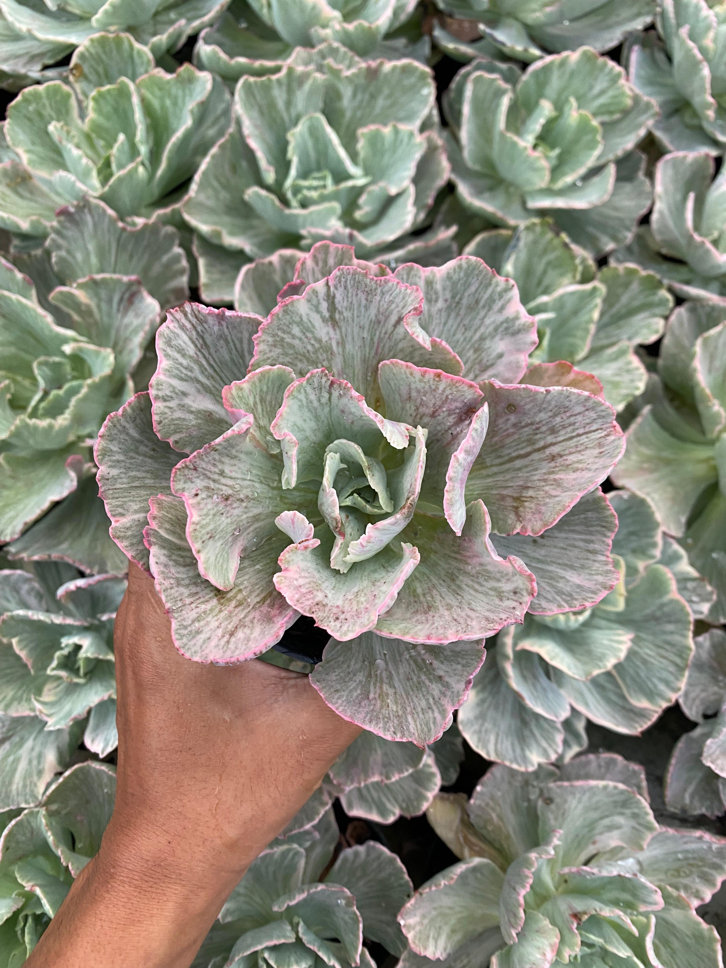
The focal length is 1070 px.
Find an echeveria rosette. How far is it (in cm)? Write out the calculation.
Pixel: (363, 483)
Opposite edges: (96, 452), (607, 506)
Apparent size = √((607 − 96)² + (506 − 452)²) = 514 px
Real size ≈ 18.0 cm
Depth = focal length × real size / apparent size = 1070 × 18.0 / 514 = 37.5 cm
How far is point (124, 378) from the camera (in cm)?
54.4
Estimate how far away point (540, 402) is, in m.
0.365
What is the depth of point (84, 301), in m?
0.538
